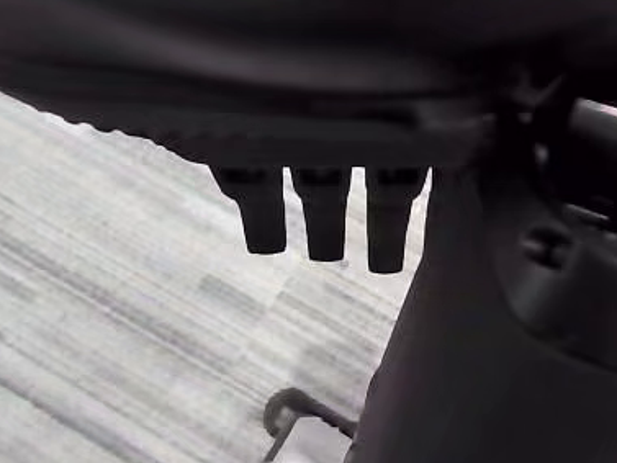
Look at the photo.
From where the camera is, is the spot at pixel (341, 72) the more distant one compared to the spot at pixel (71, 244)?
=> no
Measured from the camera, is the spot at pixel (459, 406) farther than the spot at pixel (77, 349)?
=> no
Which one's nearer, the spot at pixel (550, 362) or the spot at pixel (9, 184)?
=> spot at pixel (550, 362)
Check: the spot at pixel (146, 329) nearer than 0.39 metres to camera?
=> no
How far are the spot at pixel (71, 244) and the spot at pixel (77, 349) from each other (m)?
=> 0.133
